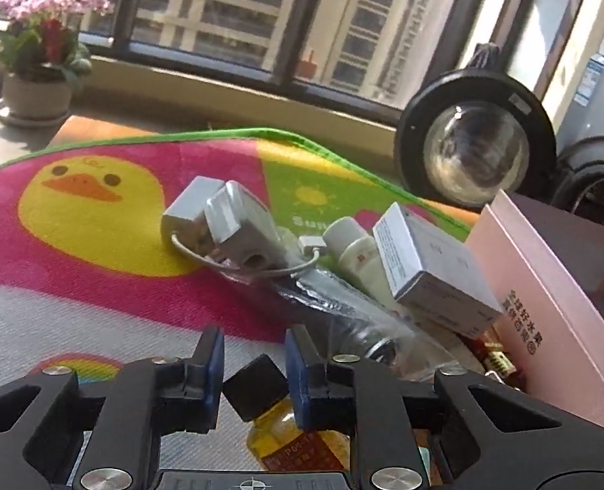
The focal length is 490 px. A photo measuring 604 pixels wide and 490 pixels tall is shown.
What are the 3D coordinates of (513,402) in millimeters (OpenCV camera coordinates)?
(39, 29, 82)

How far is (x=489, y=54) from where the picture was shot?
1758mm

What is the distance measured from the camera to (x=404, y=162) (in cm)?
147.7

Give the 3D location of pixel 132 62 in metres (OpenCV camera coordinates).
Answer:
(-0.659, -0.723, 1.766)

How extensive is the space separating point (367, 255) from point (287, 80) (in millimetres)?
1828

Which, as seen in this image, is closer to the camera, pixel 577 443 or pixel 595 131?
pixel 577 443

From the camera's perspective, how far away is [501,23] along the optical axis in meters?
1.740

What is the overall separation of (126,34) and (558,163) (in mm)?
1630

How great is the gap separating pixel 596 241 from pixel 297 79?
5.862 ft

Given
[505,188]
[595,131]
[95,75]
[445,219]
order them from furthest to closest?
[95,75] → [505,188] → [595,131] → [445,219]

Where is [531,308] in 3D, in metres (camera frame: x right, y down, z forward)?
(0.145, 0.041, 0.284)

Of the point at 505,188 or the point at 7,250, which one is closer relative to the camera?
the point at 7,250

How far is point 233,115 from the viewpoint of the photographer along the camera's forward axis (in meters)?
1.919

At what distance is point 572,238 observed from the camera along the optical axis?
386mm

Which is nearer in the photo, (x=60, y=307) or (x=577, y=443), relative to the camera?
(x=577, y=443)

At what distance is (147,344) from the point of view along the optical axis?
0.673ft

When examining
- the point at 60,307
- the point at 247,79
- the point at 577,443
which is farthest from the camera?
the point at 247,79

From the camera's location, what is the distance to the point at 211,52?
188.8 centimetres

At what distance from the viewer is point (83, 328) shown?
0.195 meters

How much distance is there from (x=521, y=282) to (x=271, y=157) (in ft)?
0.746

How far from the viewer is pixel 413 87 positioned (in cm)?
216.6

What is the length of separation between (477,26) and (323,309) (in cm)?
206.5

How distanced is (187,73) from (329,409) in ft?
6.283
